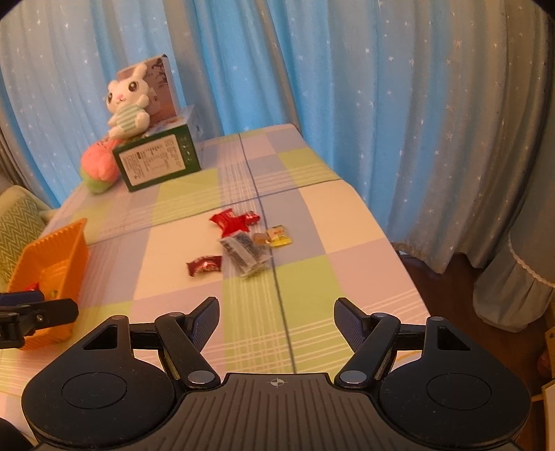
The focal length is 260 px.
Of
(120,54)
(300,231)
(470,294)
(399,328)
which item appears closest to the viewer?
(399,328)

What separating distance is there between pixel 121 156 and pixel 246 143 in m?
0.337

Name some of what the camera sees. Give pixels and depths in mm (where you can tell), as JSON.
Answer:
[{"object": "clear sachet", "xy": [244, 253]}, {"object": "red packet", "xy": [230, 222], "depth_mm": 414}, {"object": "yellow sweet", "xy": [277, 236], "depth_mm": 385}, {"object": "dark red sweet", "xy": [205, 264], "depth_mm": 358}]

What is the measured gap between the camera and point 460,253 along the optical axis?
1200 mm

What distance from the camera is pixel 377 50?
594 mm

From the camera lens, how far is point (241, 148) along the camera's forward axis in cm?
66.4

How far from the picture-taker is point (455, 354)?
5.8 cm

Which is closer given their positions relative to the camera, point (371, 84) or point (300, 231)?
point (300, 231)

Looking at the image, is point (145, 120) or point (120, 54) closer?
point (145, 120)

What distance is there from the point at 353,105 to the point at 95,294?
2.828 ft

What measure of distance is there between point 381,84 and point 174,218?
731mm

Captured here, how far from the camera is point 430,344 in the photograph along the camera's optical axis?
0.215ft

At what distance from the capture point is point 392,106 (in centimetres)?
73.5

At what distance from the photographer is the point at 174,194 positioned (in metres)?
0.540

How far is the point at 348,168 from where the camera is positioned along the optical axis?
36.45 inches

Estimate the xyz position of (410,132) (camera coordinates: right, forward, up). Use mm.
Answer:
(492, 804, 397)

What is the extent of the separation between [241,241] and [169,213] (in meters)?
0.209

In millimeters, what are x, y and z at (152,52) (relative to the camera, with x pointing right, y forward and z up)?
(-432, 650, 652)
